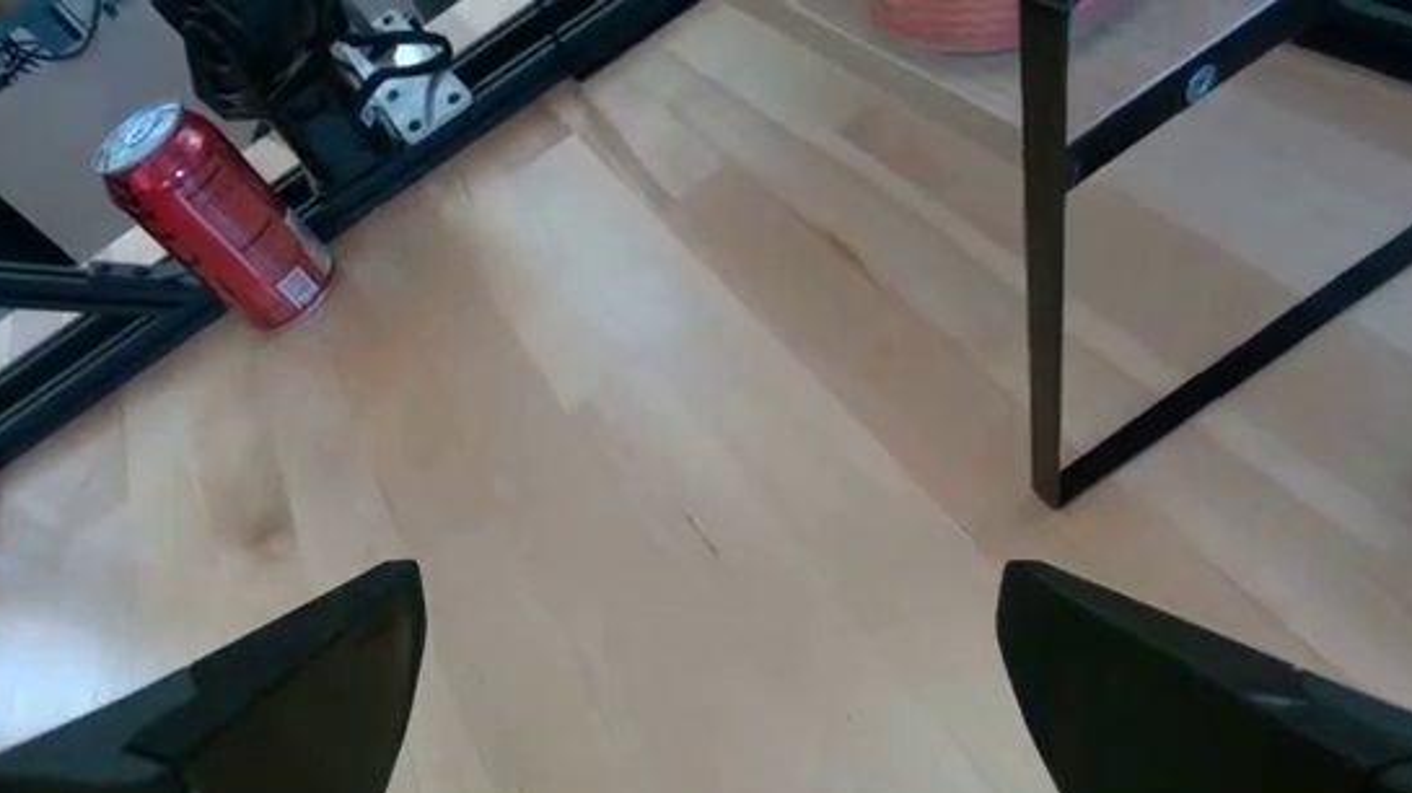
**Question:** Tell me if the red can at (x=213, y=213) would slide into a 30 millimeters opening without touching the sides. Yes or no?
**Answer:** No

**Question:** Please tell me the depth of the red can at (x=213, y=213) as seen from the camera. I need it in millimetres. Use a full sentence.
**Answer:** Judging by eye, the red can at (x=213, y=213) is 438 millimeters from the camera.

